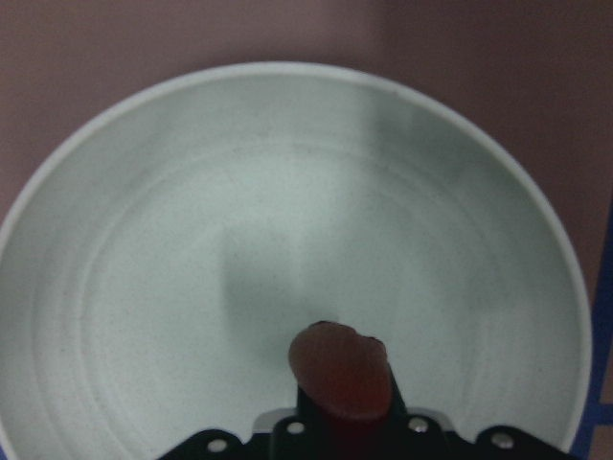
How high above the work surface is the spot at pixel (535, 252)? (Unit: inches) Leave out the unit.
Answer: 0.8
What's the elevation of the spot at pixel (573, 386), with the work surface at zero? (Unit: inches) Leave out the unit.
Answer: 1.0
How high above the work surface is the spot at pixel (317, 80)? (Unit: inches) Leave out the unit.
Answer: 1.0
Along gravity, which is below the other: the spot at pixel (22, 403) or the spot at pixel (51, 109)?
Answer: spot at pixel (51, 109)
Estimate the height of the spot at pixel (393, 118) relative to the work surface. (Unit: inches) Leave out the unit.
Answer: 0.8
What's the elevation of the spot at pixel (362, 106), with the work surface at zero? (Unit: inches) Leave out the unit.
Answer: 0.8
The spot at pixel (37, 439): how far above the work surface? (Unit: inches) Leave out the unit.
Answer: 0.9
